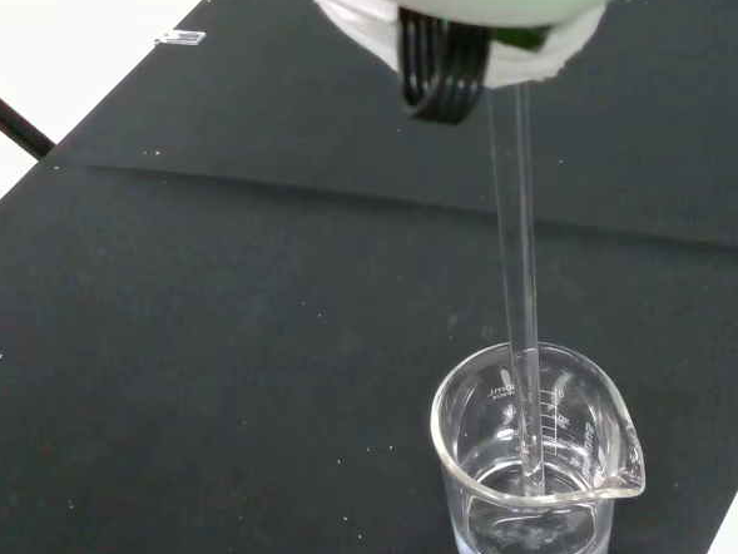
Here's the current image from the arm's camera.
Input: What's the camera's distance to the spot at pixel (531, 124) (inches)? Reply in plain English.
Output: Seen from the camera, the spot at pixel (531, 124) lies at a depth of 21.6 inches.
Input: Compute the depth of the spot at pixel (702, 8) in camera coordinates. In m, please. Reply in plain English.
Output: From the viewpoint of this photo, the spot at pixel (702, 8) is 0.618 metres away.
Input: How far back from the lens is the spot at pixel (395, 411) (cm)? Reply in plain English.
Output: Looking through the camera, the spot at pixel (395, 411) is about 39.8 centimetres away.
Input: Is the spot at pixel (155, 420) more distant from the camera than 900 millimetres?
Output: no
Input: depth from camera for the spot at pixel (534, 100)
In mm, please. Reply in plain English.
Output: Relative to the camera, the spot at pixel (534, 100) sits at a depth of 568 millimetres.
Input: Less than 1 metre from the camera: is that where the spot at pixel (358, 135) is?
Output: yes
